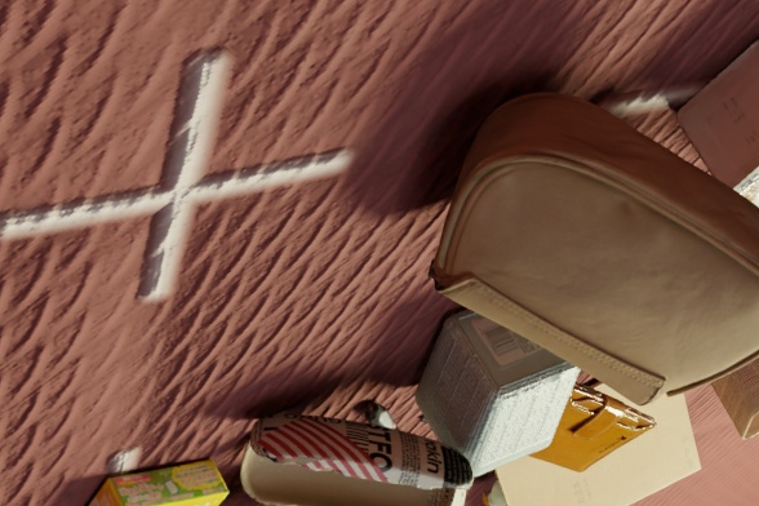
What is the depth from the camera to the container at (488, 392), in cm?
89.3
